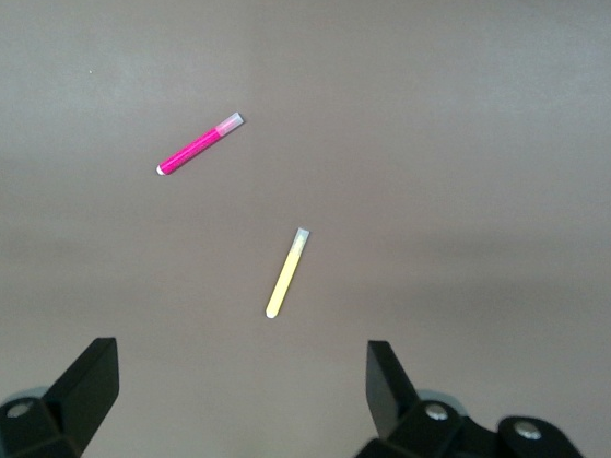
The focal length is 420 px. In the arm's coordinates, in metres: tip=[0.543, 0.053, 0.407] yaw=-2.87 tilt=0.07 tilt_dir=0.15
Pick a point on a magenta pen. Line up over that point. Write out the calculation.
Magenta pen: pixel (234, 121)
Going straight down, the gripper lands at: (283, 208)
Error right in the image ≈ -0.063 m
Error up in the image ≈ 0.116 m
Image right, in the arm's axes = (cos(yaw), sin(yaw)) = (cos(-2.87), sin(-2.87)) = (-0.963, -0.268)
Image up, in the arm's axes = (-sin(yaw), cos(yaw)) = (0.268, -0.963)
Move = error right × image right + error up × image up = -0.063 × (-0.963, -0.268) + 0.116 × (0.268, -0.963) = (0.092, -0.095) m
Target = tip + move = (0.543, 0.053) + (0.092, -0.095) = (0.635, -0.042) m
Distance to move = √(0.092² + (-0.095)²) = 0.132 m
Lined up already (within 0.02 m)? 0.132 ≥ 0.02, so no
